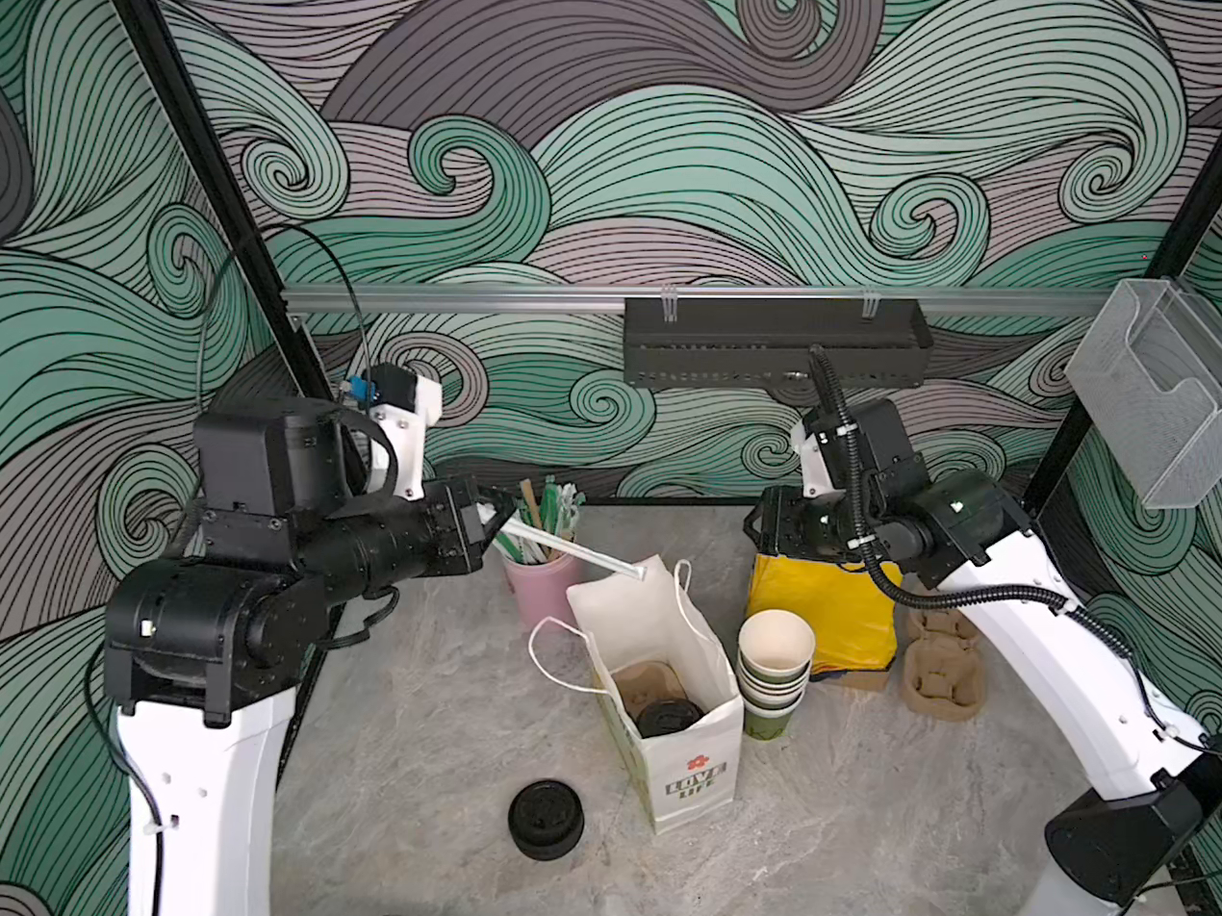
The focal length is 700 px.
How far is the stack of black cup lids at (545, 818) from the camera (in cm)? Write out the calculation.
True span: about 9.2 cm
Opposite edges: (510, 804), (580, 832)
Span in pixels = sqrt((580 - 510)^2 + (832 - 804)^2) = 75 px
Depth = focal length * true span / span in pixels = 700 * 9.2 / 75 = 85.9 cm
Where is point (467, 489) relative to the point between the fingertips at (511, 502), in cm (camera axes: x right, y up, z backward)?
-0.8, 0.1, 9.8
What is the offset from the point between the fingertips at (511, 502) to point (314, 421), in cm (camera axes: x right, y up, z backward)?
-6.4, 2.9, 18.9
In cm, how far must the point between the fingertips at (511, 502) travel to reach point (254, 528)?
22.1
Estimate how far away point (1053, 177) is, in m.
0.863
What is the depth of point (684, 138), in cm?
83.4
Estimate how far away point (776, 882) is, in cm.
82.9
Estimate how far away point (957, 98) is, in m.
0.802
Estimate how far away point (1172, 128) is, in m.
0.816
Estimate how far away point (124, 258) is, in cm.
72.2
